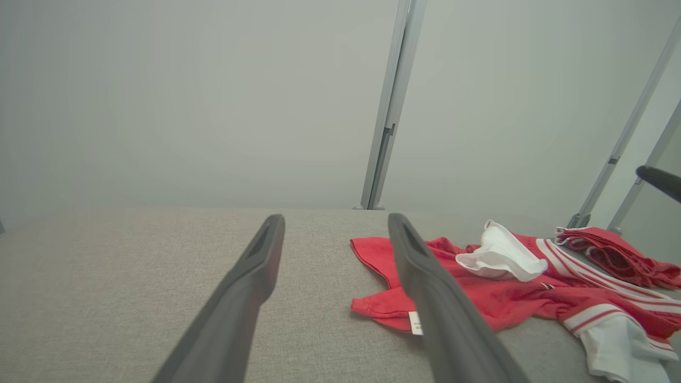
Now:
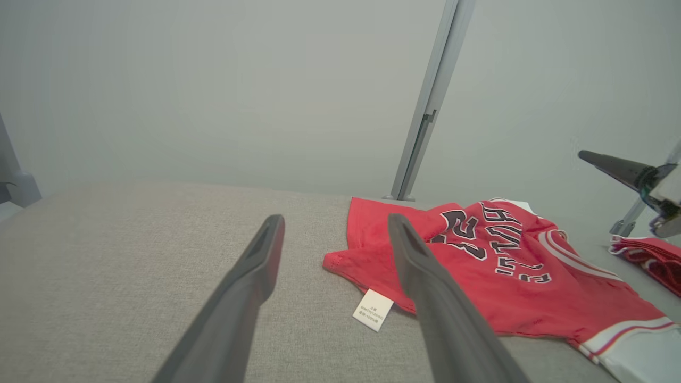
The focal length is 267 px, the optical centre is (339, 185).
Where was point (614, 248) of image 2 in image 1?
[559, 239]
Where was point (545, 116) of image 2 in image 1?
[495, 123]
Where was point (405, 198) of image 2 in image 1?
[375, 207]
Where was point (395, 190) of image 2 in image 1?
[364, 200]
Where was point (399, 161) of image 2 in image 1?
[366, 173]
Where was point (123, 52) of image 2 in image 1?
[86, 82]
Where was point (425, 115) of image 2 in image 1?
[386, 128]
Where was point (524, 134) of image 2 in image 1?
[479, 141]
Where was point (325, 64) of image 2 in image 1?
[288, 86]
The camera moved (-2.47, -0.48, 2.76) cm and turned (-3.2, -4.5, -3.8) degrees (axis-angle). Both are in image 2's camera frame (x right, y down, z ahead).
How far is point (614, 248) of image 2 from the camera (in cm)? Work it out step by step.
In image 1: (559, 239)
Lens distortion: too large to triangulate
Estimated depth ~ 43.1 cm
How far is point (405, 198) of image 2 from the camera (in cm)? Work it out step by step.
In image 1: (375, 207)
Lens distortion: small
Without the rotation = (375, 207) rotated by (3.2, 4.5, 3.8) degrees = (395, 195)
Disparity in x = 395 - 405 = -10 px
Pixels from centre = 395 - 339 = 56 px
Depth = (focal length * move right - pixels from centre * move ahead) / disparity = (267 * (-2.47) - 56 * 2.76) / (-10) = (-659.49 - 154.56) / (-10) = -814.05 / (-10) = 81.4 cm
